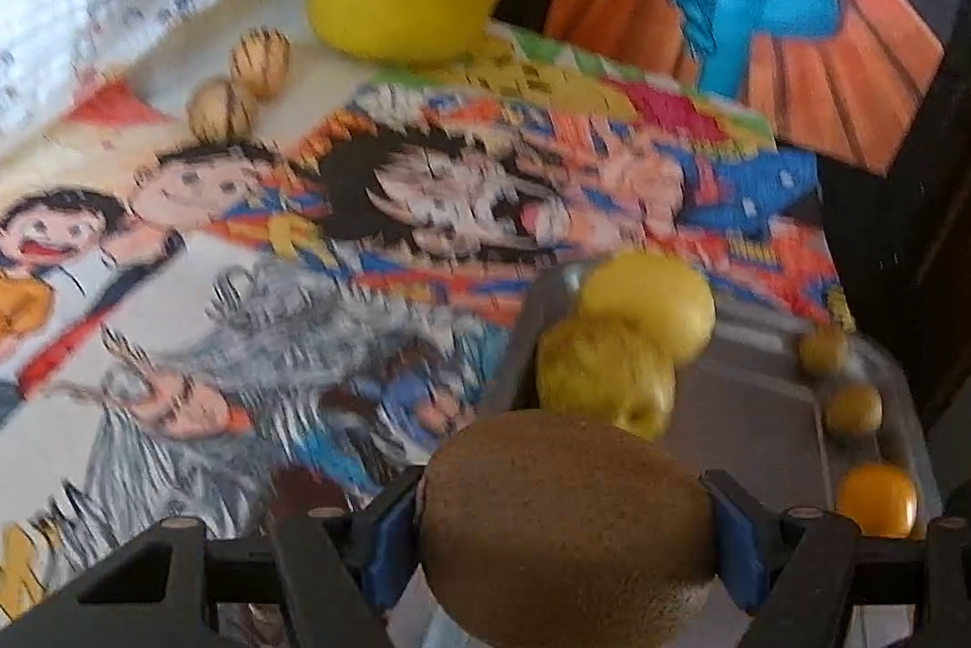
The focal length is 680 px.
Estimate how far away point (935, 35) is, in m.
0.868
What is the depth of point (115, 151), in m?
0.347
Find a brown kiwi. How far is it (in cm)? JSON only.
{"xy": [562, 535], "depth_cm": 11.0}
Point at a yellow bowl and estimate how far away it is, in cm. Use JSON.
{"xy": [405, 17], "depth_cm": 51.4}
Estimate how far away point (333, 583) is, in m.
0.077
